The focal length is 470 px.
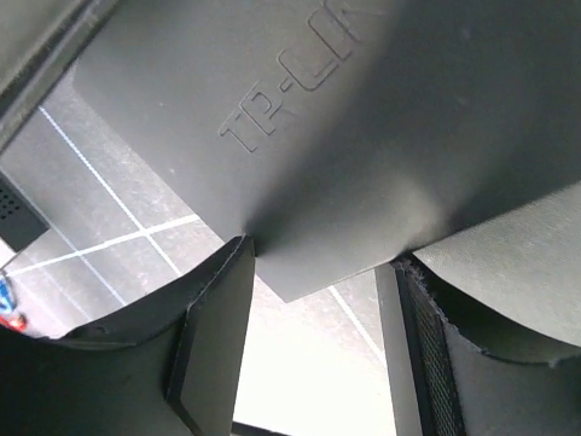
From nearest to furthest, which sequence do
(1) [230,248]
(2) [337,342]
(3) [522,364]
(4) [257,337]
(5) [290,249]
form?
(3) [522,364], (1) [230,248], (5) [290,249], (2) [337,342], (4) [257,337]

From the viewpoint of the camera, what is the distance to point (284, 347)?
250mm

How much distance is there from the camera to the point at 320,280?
0.524 ft

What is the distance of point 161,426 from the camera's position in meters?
0.071

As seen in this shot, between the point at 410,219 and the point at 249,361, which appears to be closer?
the point at 410,219

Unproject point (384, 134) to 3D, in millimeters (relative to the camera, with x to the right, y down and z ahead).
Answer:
(24, -21, 116)

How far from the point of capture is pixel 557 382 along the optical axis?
0.043 m

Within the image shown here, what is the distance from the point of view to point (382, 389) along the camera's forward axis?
0.724 feet

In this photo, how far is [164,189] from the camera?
0.212 metres

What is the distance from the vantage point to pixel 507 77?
9.4 centimetres

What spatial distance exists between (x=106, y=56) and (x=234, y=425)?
1.116ft

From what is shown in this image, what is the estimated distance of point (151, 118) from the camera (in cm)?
15.0

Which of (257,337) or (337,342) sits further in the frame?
(257,337)

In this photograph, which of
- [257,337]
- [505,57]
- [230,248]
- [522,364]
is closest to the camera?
[522,364]

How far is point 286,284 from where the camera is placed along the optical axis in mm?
171

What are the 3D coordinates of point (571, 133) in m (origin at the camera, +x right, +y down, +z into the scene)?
(0.060, -0.018, 0.096)

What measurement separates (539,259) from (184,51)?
0.364 ft

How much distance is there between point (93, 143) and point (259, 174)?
0.376 feet

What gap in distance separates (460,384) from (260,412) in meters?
0.304

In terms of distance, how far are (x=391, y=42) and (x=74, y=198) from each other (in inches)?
9.07

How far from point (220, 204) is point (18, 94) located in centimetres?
8.4

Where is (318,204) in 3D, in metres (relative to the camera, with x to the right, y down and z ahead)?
(0.008, -0.004, 0.141)

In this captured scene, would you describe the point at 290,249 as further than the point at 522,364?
Yes
